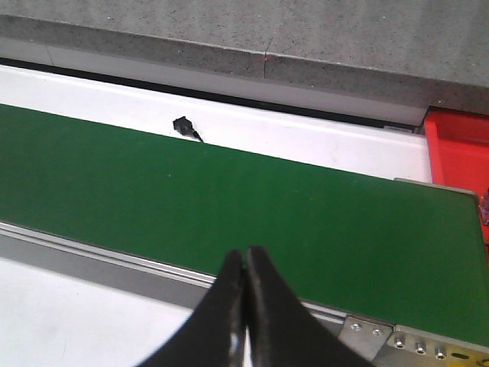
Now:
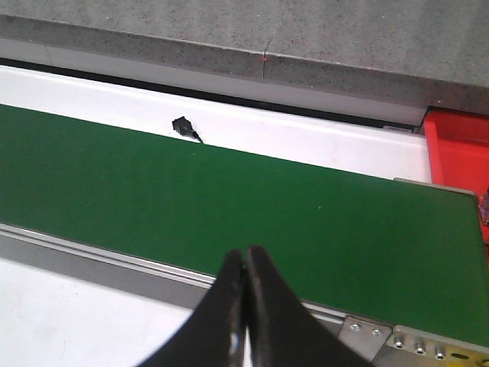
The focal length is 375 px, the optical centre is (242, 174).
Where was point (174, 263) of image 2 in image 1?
[176, 263]
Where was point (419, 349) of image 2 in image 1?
[420, 349]
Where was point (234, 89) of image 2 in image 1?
[234, 89]
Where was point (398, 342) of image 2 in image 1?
[398, 341]
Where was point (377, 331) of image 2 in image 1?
[377, 331]
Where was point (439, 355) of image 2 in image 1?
[440, 354]
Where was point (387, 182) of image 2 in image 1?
[388, 182]
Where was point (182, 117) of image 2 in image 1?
[183, 117]
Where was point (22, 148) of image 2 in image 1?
[23, 148]
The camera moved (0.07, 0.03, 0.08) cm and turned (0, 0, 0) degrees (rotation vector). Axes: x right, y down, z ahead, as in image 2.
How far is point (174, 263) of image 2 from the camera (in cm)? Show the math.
Same point in image 1: (176, 263)
Lens distortion: small
With the camera's turn undone = (176, 263) rotated by (0, 0, 0) degrees = (176, 263)
Disparity in x = 176 - 174 = 2 px, too small to triangulate
Depth: about 30.5 cm
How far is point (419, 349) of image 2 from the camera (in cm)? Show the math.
Same point in image 1: (420, 349)
Lens distortion: small
With the camera's turn undone = (420, 349) rotated by (0, 0, 0) degrees = (420, 349)
Disparity in x = 420 - 419 = 1 px, too small to triangulate
Depth: about 26.8 cm
